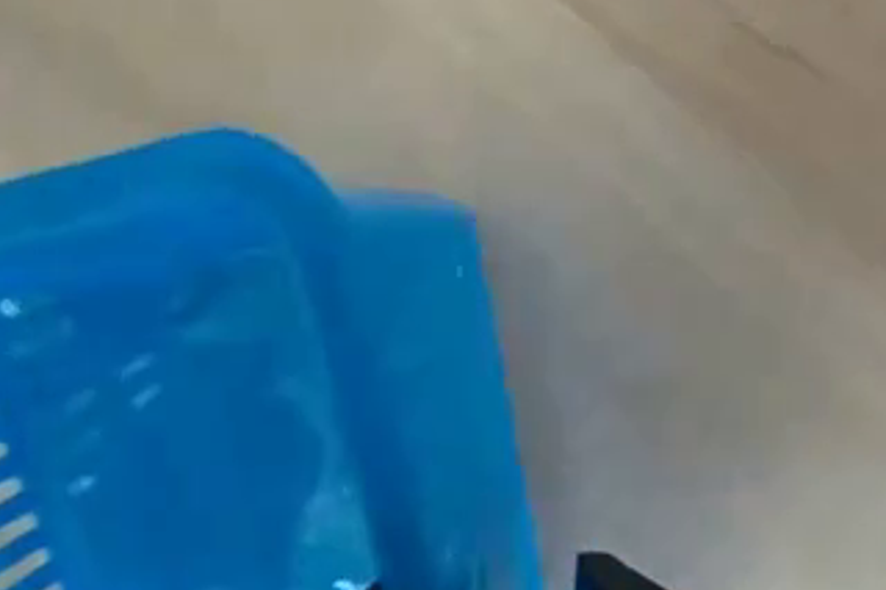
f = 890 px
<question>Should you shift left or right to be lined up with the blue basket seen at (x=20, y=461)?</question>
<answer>Left, judging by the image.</answer>
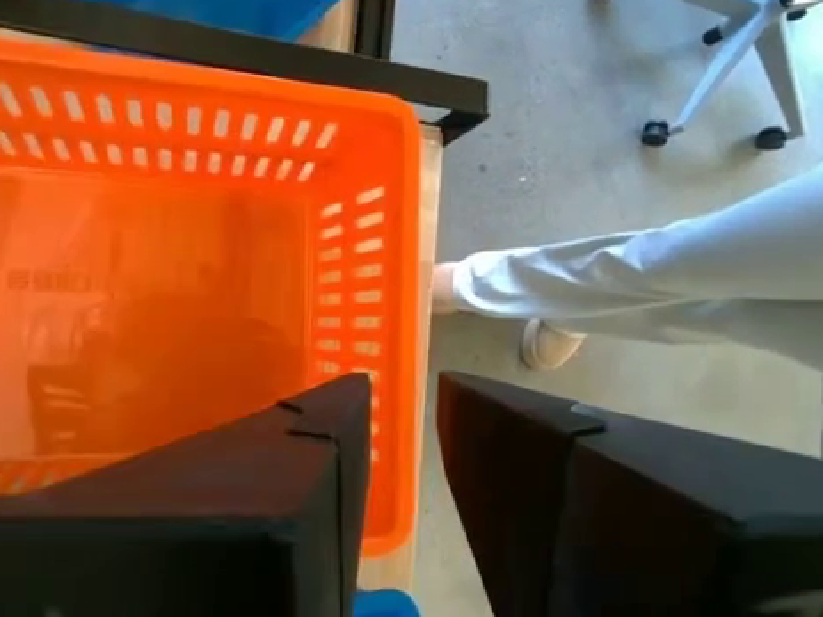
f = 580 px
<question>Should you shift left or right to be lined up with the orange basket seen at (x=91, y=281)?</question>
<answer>Left, judging by the image.</answer>
